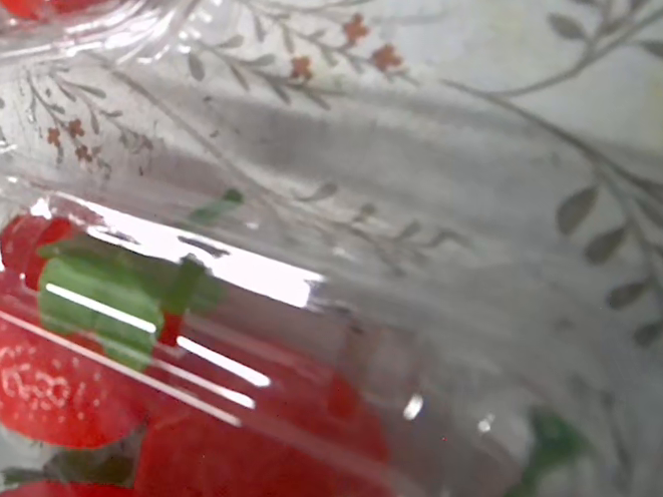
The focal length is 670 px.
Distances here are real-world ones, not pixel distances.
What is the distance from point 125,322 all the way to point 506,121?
61mm

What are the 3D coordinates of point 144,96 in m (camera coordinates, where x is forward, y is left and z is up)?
(0.125, 0.035, 0.027)

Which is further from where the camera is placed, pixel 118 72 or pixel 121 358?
pixel 118 72

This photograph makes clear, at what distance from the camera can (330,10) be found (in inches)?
4.44

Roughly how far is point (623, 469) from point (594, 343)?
0.017 meters

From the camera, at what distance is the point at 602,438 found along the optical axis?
0.116m

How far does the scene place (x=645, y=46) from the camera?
104mm

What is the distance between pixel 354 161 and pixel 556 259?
0.098 feet

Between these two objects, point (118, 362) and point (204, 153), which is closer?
point (118, 362)

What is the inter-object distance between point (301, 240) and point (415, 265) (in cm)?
1.8

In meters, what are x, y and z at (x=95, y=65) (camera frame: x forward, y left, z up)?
(0.126, 0.046, 0.034)

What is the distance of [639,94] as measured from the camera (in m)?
0.105

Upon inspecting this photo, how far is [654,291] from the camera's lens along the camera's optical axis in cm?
11.0

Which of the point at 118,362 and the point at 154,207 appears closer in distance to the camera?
the point at 118,362

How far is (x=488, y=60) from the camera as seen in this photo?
10.8cm

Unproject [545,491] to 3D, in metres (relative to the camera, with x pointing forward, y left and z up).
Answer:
(0.119, -0.028, -0.032)

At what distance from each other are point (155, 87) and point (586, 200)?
6.9 cm

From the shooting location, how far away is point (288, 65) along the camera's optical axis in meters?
0.116

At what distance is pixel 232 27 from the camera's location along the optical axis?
0.386 feet

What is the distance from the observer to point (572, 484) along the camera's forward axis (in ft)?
0.387

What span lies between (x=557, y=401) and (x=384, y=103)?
4.7 centimetres
